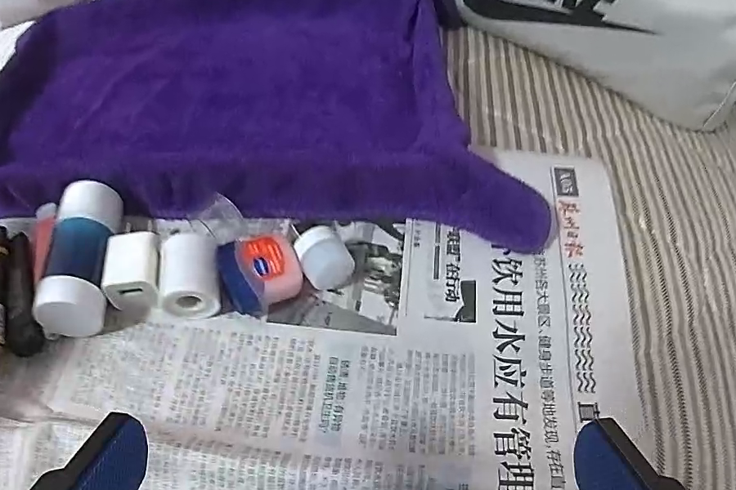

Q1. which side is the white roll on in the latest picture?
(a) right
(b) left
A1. b

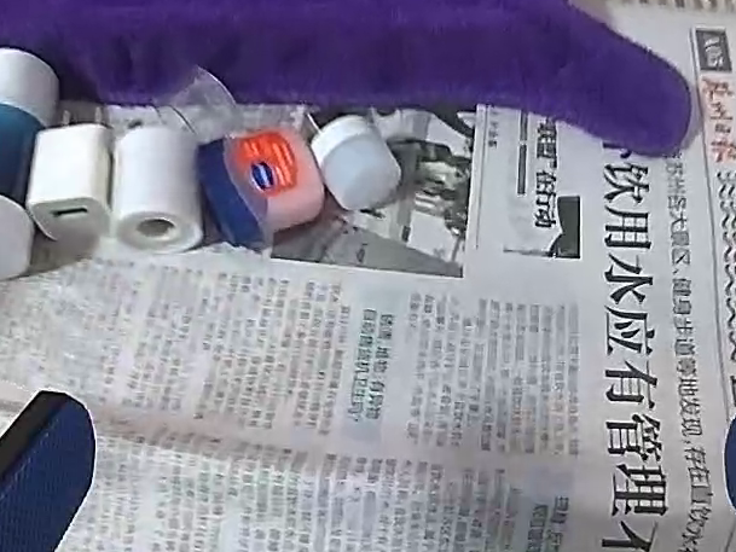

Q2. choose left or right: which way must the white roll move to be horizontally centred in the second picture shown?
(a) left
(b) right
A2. b

